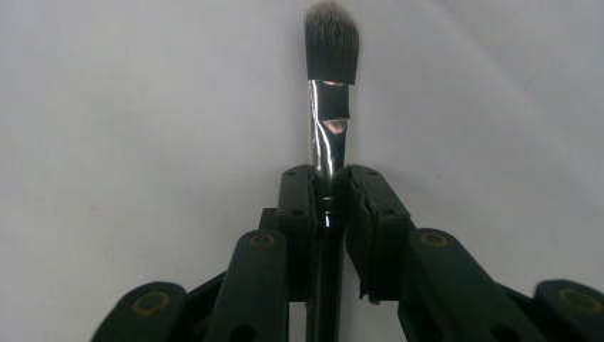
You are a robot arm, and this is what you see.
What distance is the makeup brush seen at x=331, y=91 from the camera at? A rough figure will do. Estimated at 9 centimetres.
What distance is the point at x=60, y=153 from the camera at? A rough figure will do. Estimated at 11 centimetres.
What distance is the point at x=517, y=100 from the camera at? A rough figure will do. Estimated at 11 centimetres.
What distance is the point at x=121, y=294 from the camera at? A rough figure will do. Estimated at 12 centimetres.
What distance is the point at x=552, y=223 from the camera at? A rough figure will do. Estimated at 11 centimetres.
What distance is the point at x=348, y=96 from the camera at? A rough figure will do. Estimated at 9 centimetres.
